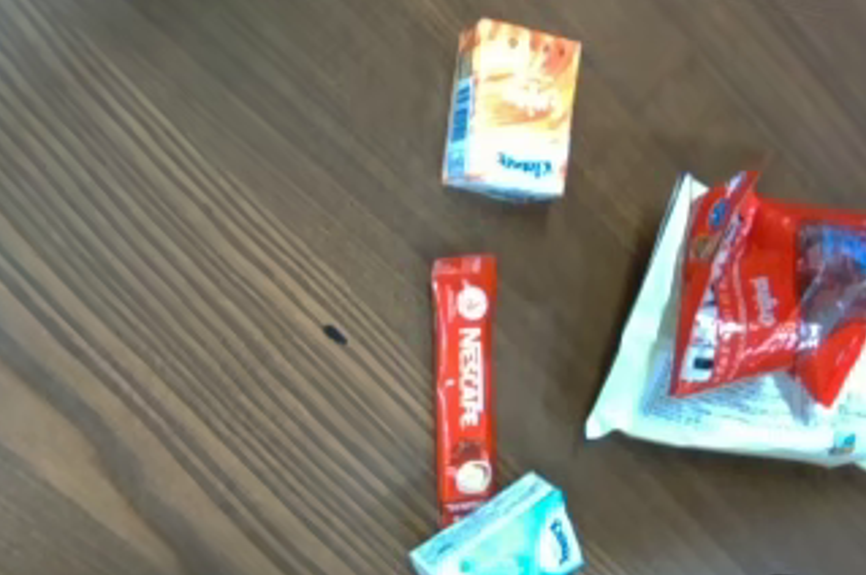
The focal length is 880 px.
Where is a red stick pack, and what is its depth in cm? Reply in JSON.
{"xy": [465, 275], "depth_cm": 41.3}
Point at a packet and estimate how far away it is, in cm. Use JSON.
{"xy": [514, 85], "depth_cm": 39.8}
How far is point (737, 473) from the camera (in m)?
0.478
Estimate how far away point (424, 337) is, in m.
0.420
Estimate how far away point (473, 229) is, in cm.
42.5
